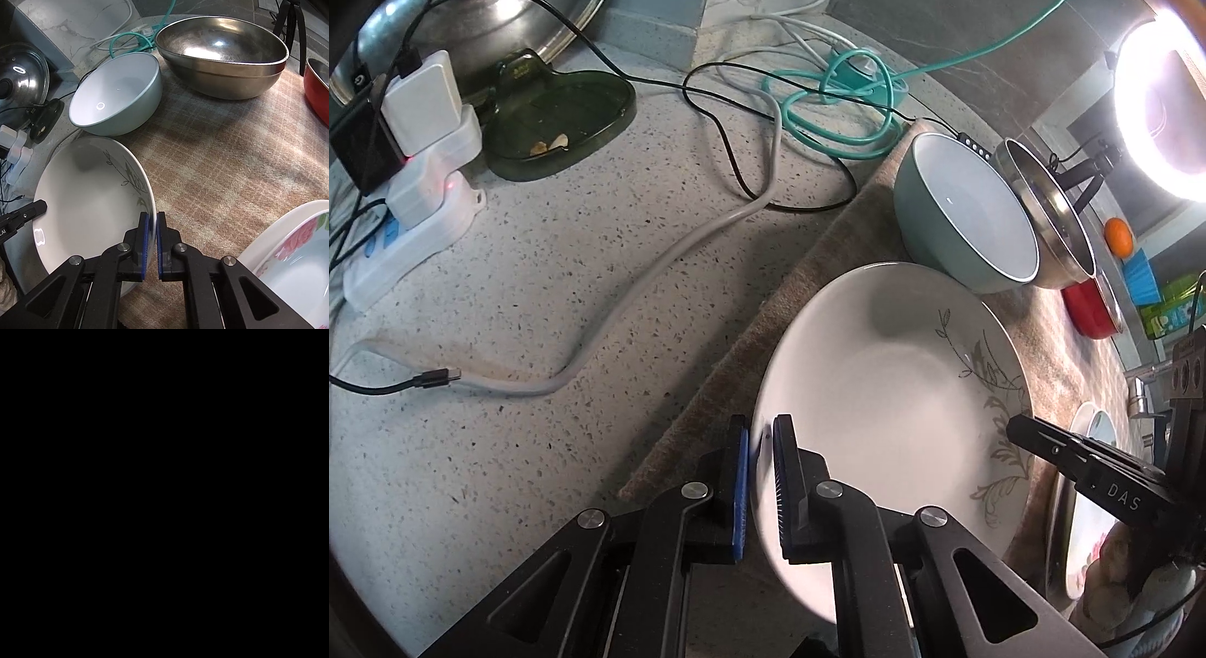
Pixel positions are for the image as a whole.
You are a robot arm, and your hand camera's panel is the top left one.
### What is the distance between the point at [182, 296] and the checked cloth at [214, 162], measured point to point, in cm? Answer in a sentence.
The distance separating the point at [182, 296] and the checked cloth at [214, 162] is roughly 13.3 cm.

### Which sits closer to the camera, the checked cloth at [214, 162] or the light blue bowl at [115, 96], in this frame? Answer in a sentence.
Between the checked cloth at [214, 162] and the light blue bowl at [115, 96], the one that comes first in depth is the checked cloth.

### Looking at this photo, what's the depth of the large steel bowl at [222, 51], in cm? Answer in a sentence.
The depth of the large steel bowl at [222, 51] is 15.4 cm.

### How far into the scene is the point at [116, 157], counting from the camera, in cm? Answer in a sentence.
The point at [116, 157] has a depth from the camera of 15.3 cm.

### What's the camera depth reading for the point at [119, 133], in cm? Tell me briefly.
The camera depth at the point at [119, 133] is 14.8 cm.

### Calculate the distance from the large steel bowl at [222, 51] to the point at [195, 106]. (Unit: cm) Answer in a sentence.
The actual distance between the large steel bowl at [222, 51] and the point at [195, 106] is close to 9.3 cm.

